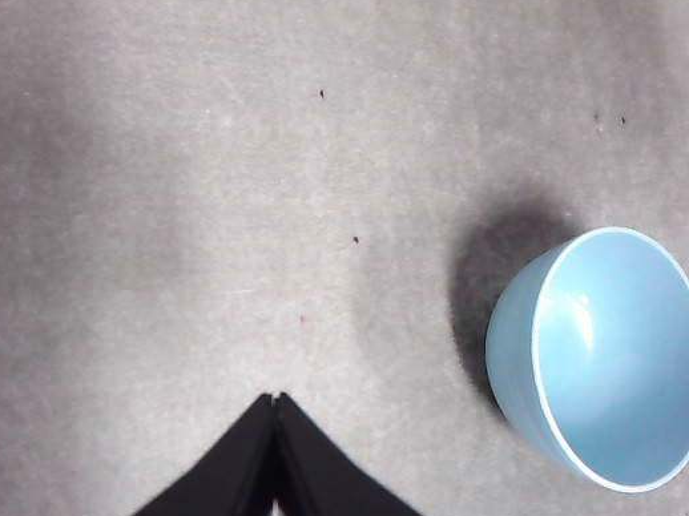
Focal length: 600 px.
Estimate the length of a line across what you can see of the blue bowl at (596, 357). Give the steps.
Actual size ≈ 10.7 cm
Opposite edges: (587, 233), (587, 478)
Apparent size = 478 - 233 = 245 px
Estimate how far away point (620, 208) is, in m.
0.370
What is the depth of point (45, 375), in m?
0.229
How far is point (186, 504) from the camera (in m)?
0.085
